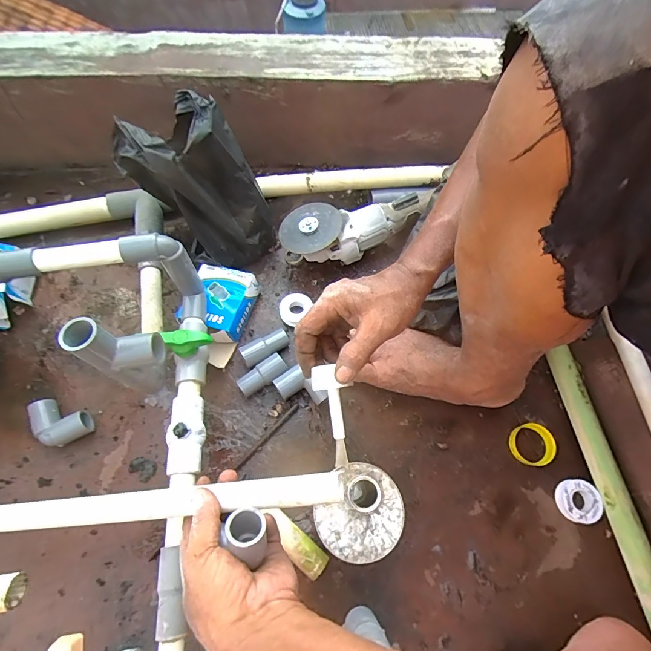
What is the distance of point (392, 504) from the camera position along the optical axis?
421 mm

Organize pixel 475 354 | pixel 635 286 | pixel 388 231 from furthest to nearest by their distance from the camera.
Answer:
pixel 388 231, pixel 475 354, pixel 635 286

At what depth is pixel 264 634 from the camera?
0.848 ft

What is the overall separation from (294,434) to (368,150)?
1.716 feet

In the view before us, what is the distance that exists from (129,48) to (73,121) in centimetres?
14.8

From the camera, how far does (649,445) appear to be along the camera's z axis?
18.62 inches

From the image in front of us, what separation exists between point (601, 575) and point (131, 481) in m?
0.613

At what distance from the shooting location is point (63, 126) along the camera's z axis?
603 mm

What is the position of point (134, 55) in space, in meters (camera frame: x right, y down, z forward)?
(-0.280, -0.394, 0.546)

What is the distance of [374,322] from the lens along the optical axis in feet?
1.132

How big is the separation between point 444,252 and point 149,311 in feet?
1.240

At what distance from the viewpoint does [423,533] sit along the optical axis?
0.488m

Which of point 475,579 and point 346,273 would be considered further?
point 346,273

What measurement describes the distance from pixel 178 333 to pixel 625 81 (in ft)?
1.420

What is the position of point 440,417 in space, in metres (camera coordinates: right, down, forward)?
(0.167, 0.133, 0.540)

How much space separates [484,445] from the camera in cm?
53.2

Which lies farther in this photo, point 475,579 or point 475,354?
point 475,579

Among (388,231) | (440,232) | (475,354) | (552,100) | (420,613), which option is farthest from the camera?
(388,231)

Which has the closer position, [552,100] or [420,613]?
[552,100]

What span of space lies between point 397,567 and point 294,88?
68.4 centimetres

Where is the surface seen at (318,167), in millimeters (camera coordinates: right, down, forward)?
(-13, -302, 713)

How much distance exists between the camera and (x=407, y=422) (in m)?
0.537

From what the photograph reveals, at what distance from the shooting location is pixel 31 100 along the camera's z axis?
21.86 inches
